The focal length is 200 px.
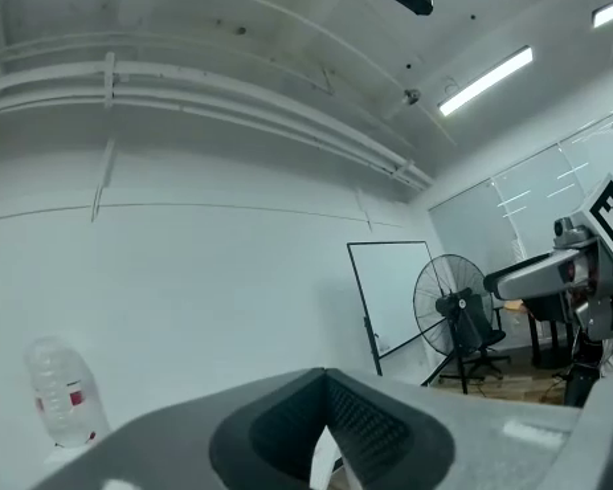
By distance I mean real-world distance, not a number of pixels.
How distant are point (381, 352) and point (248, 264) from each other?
111.9 centimetres

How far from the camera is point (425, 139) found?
2.858 m

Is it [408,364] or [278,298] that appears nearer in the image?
[278,298]

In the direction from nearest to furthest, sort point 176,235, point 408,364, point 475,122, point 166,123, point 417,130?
1. point 176,235
2. point 166,123
3. point 408,364
4. point 475,122
5. point 417,130

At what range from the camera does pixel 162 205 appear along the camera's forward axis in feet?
3.860

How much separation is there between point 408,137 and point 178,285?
3.682m

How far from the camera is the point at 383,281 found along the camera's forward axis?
1.496 m

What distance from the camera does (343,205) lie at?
2144mm

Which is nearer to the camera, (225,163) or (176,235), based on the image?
(176,235)

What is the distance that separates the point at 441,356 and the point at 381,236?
185.1 centimetres

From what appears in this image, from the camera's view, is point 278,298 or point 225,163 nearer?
point 278,298

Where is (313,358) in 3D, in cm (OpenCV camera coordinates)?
(3.9, 80.3, 127.7)

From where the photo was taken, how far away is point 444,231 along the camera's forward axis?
262.3 cm

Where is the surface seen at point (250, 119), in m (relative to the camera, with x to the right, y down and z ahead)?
(-0.422, -0.946, 1.385)

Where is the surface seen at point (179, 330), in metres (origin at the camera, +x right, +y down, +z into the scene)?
(-0.717, 0.456, 0.953)

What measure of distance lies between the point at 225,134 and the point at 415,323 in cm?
239.8

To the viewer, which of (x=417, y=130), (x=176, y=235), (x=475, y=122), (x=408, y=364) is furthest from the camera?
(x=417, y=130)

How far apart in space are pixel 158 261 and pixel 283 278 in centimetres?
82.7

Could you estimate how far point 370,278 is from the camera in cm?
144.1

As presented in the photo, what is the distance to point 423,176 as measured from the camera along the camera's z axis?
2.524 m

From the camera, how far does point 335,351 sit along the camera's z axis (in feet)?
4.556

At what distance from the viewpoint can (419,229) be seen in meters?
2.935

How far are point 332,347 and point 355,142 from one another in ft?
6.225
